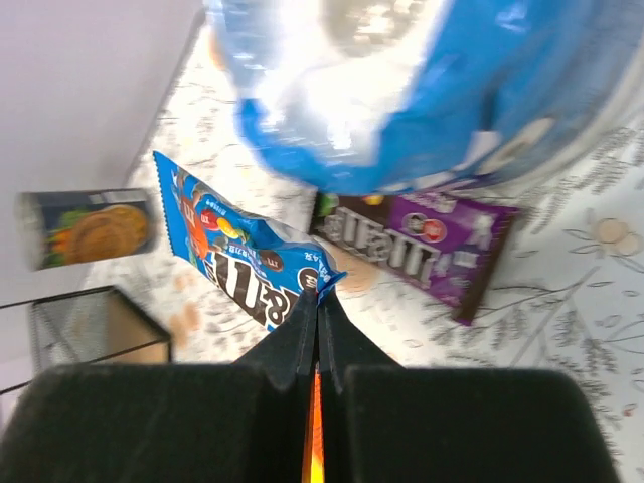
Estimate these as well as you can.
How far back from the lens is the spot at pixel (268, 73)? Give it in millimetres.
Its depth is about 97mm.
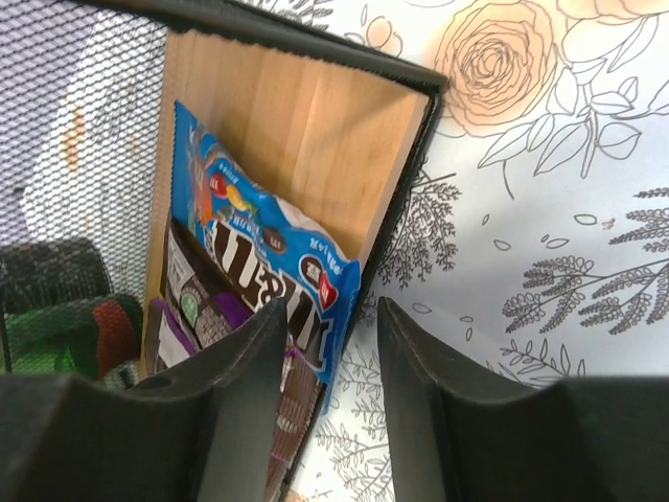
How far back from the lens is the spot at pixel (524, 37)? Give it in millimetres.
Its depth is about 115mm.
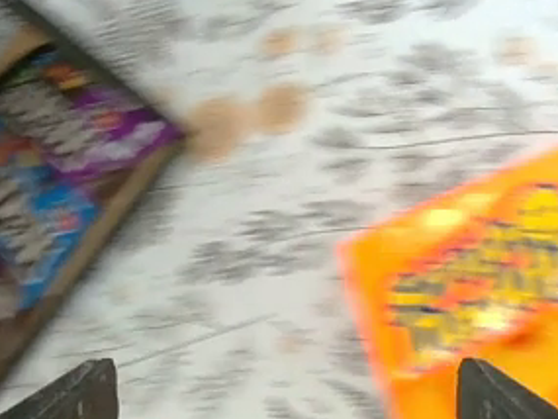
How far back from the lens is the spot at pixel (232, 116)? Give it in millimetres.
Its depth is about 419mm.
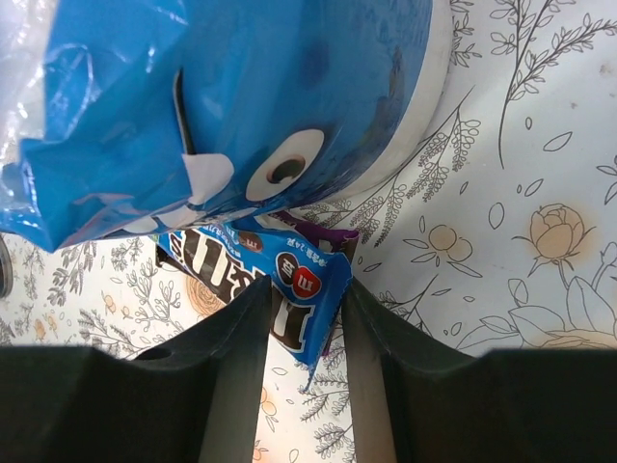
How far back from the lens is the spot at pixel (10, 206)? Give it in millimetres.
Its depth is about 56mm.
